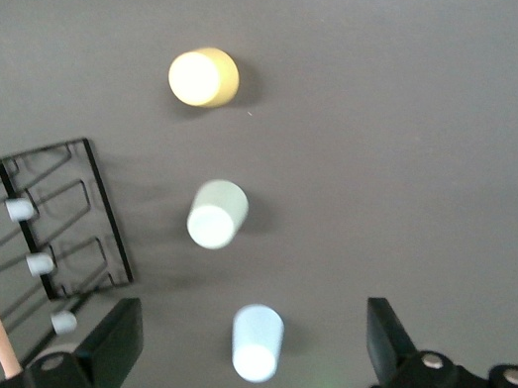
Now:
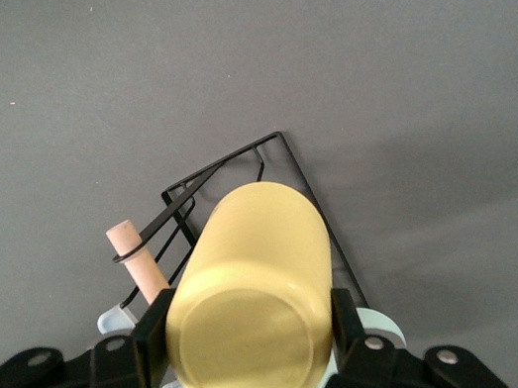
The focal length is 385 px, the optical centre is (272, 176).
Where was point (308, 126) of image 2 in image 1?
[105, 139]
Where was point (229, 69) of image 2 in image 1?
[59, 90]
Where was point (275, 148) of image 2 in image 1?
[81, 148]
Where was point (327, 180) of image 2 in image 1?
[112, 176]
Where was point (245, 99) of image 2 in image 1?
[66, 111]
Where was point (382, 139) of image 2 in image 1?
[150, 158]
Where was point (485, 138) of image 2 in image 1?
[210, 172]
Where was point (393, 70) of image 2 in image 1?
[161, 118]
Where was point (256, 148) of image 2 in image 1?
[67, 146]
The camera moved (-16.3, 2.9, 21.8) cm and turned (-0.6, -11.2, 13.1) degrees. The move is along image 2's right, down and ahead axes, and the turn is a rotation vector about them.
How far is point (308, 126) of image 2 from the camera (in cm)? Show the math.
Same point in image 1: (105, 139)
Lens distortion: small
With the camera's turn undone = (105, 139) rotated by (0.6, 11.2, -13.1) degrees = (184, 166)
Parallax in x = 184 - 308 = -124 px
Pixels from centre = 184 - 272 = -88 px
Depth = (focal length * move right - pixels from centre * move ahead) / parallax = (385 * (-16.3) - (-88) * 21.8) / (-124) = (-6275.5 - (-1918.4)) / (-124) = -4357.1 / (-124) = 35.1 cm
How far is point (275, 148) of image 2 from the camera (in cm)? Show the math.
Same point in image 1: (81, 148)
Lens distortion: small
With the camera's turn undone = (81, 148) rotated by (0.6, 11.2, -13.1) degrees = (165, 179)
Parallax in x = 165 - 275 = -110 px
Pixels from centre = 165 - 272 = -107 px
Depth = (focal length * move right - pixels from centre * move ahead) / parallax = (385 * (-16.3) - (-107) * 21.8) / (-110) = (-6275.5 - (-2332.6)) / (-110) = -3942.9 / (-110) = 35.8 cm
